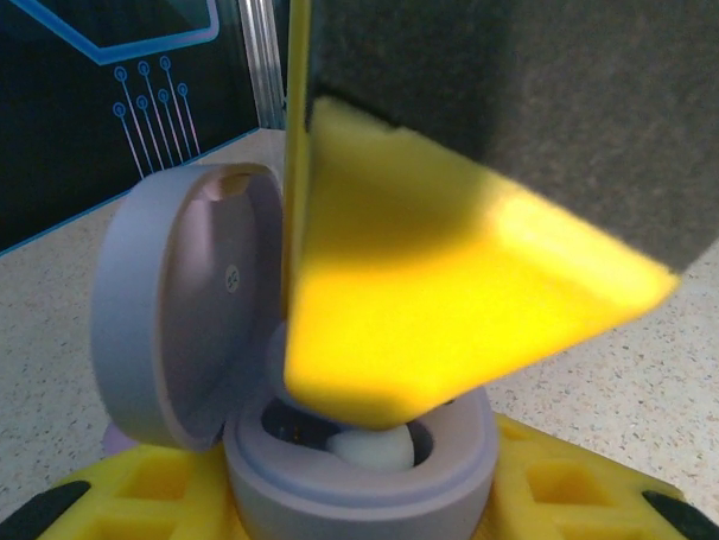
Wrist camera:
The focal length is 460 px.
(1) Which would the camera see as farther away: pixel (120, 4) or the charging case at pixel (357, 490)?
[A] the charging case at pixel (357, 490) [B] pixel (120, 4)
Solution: B
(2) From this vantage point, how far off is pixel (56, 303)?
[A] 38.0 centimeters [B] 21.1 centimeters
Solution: A
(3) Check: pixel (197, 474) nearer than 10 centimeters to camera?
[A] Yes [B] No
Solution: A
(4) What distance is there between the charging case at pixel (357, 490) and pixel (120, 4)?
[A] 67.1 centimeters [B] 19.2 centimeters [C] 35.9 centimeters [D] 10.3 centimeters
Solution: A
